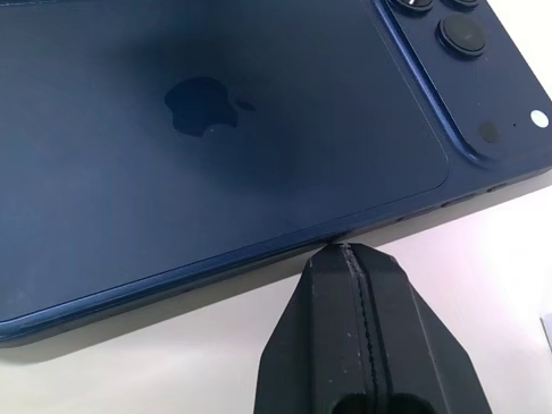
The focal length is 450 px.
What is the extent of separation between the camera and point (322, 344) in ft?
0.201

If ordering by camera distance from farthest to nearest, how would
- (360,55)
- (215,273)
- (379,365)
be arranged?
(360,55)
(215,273)
(379,365)

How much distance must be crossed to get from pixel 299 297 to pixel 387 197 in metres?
0.040

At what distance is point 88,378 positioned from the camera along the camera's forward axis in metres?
0.090

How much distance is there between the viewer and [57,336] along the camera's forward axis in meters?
0.090

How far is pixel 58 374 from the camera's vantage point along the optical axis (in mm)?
89

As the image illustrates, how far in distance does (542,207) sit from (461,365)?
92mm

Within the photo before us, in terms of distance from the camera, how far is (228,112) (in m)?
0.105

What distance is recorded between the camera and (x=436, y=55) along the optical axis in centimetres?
12.8

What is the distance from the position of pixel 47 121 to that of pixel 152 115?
2.1 cm

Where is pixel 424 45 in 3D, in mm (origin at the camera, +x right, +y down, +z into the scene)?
(43, -47, 129)

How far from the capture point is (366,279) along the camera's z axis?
0.076m

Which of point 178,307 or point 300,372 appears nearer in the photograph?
point 300,372

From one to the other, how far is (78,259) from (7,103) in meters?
0.039

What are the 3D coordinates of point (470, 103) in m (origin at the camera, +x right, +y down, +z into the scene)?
(0.054, -0.029, 0.123)

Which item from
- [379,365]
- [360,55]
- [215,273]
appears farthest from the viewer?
[360,55]

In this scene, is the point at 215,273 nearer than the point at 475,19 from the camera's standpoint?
Yes

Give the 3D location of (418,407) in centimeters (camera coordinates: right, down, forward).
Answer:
(1.8, 2.5, 5.4)

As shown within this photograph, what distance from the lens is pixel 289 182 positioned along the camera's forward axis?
9.9 centimetres

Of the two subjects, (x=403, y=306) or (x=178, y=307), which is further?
(x=178, y=307)

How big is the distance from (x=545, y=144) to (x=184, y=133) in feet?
0.329

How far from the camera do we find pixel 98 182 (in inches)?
3.64

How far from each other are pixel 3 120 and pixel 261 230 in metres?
0.057
